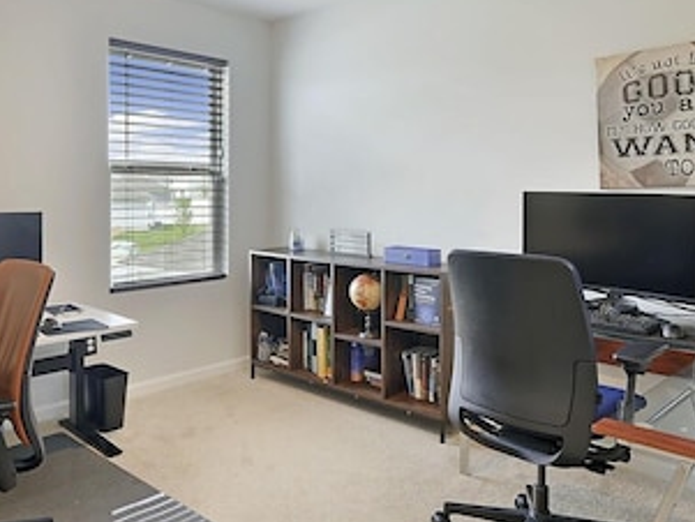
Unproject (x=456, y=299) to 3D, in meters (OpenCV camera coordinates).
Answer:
(0.38, 0.12, 2.30)

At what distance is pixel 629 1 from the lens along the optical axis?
2.94 m

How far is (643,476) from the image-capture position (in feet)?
9.98

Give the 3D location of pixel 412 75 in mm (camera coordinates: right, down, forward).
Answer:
(380, -1140, 3737)

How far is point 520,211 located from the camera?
338 centimetres

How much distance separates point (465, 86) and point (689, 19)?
3.65 feet

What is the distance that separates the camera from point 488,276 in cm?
214

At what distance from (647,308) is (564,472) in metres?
0.85

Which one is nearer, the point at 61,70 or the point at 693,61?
the point at 693,61

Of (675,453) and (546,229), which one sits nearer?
(675,453)

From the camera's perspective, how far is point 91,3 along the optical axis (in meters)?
3.42

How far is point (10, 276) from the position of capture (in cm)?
217

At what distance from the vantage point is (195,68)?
4044 mm

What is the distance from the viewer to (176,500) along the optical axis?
8.82 feet

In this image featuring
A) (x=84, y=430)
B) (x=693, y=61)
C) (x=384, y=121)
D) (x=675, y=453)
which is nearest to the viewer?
(x=675, y=453)

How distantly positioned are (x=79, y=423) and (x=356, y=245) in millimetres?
1915

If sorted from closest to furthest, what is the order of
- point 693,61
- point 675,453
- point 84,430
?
point 675,453, point 693,61, point 84,430

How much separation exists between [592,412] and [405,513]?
0.97 metres

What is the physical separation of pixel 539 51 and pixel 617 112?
523mm

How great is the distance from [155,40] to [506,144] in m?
2.23

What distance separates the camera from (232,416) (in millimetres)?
3627

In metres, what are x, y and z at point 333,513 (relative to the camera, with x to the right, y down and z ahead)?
(-0.07, 1.01, 2.65)

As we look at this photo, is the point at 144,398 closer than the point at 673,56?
No
